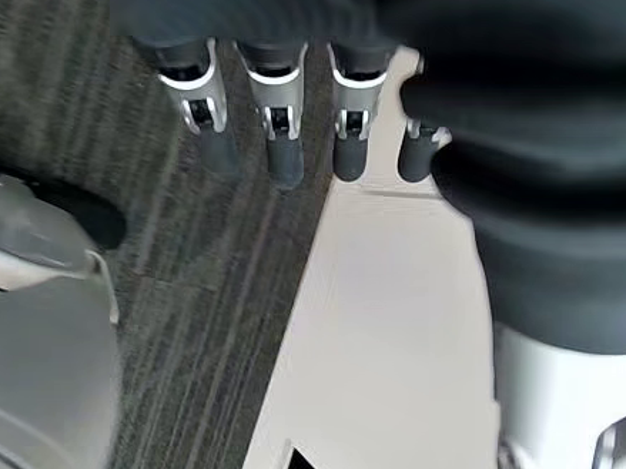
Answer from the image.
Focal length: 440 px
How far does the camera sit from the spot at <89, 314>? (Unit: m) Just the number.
0.265
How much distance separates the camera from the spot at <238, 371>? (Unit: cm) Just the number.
71.8
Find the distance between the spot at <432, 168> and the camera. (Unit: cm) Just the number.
6.8
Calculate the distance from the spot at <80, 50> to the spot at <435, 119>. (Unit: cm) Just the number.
61.0
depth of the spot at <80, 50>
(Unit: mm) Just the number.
560
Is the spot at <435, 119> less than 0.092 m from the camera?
yes
